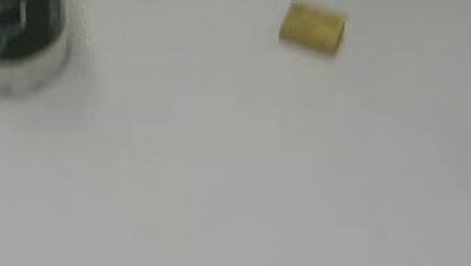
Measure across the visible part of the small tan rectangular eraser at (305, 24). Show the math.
Physical size ≈ 3.2 cm
Edges: (284, 18), (342, 36)
Size in the image = sqrt((342 - 284)^2 + (36 - 18)^2) = 61 px
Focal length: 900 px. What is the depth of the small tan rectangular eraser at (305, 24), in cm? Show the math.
Distance from the camera = focal length * physical size / size in the image = 900 * 3.2 / 61 = 47.2 cm
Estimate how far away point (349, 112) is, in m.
0.467
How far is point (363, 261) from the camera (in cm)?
41.8
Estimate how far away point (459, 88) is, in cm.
48.1
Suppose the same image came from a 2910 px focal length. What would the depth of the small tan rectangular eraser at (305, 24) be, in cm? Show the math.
Distance from the camera = focal length * physical size / size in the image = 2910 * 3.2 / 61 = 152.7 cm
